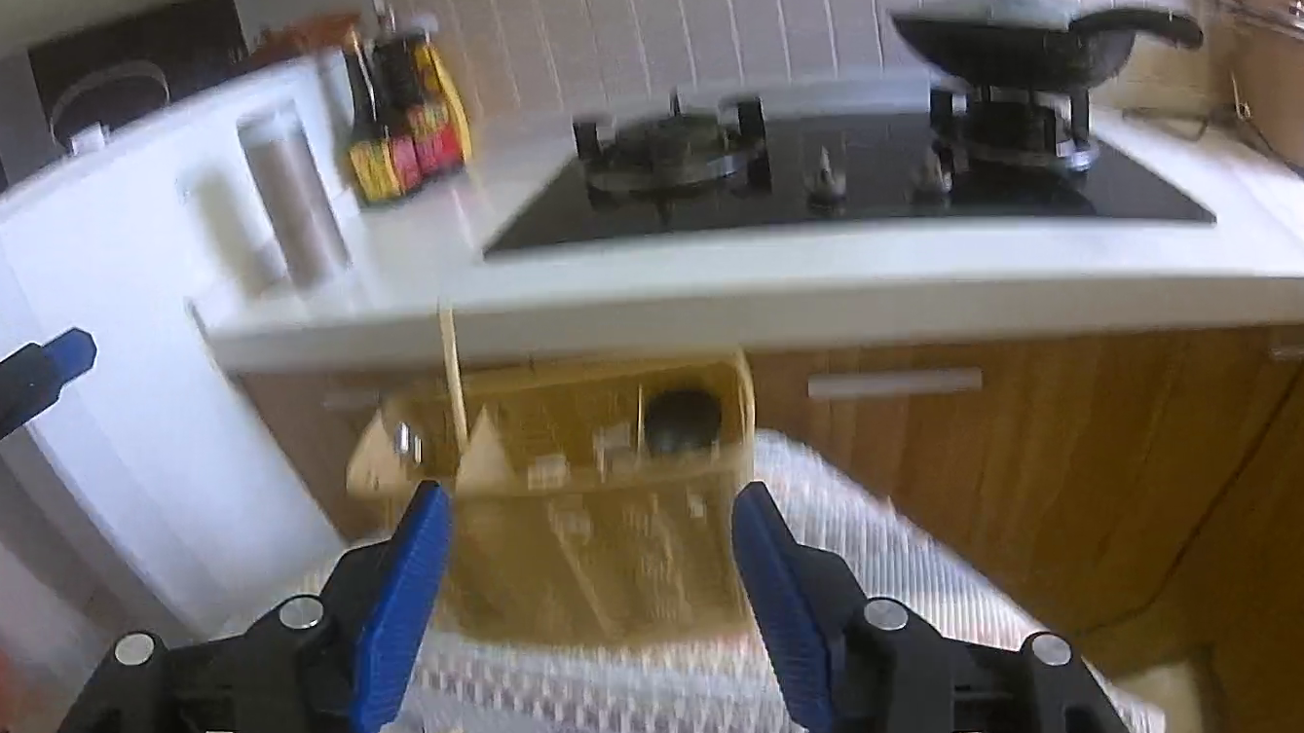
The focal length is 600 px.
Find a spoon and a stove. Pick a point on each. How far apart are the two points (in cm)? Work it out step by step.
Spoon: pixel (676, 424), depth ≈ 27.5 cm
Stove: pixel (842, 186), depth ≈ 47.2 cm
Difference in the image plane ≈ 24.9 cm
Depth difference = 47.2 − 27.5 = 19.7 cm
Straight-line distance = √(difference in the image plane² + depth difference²) = √(24.9² + 19.7²) = 31.8 cm
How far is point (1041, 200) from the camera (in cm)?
40.8
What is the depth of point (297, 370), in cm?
58.0
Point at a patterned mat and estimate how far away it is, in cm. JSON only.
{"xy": [728, 729], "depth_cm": 25.2}
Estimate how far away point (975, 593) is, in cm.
26.4
